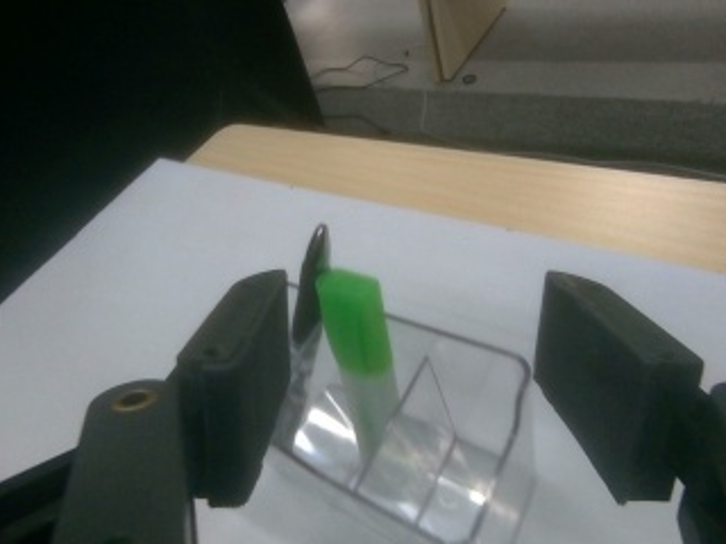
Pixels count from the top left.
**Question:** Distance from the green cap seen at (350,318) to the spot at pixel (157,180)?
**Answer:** 41.5 cm.

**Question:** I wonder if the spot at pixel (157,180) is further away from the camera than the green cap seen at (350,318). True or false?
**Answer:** True.

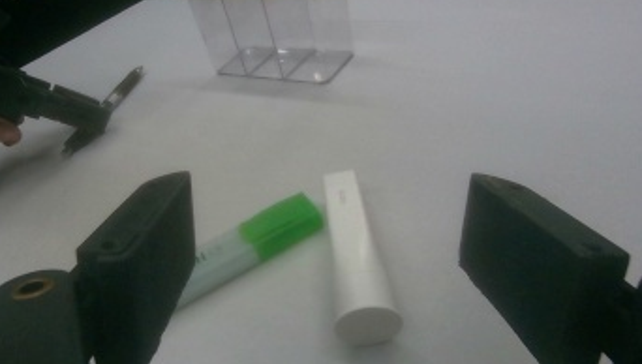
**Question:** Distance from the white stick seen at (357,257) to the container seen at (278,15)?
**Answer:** 21.6 cm.

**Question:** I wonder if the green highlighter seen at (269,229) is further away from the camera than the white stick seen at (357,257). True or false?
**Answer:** True.

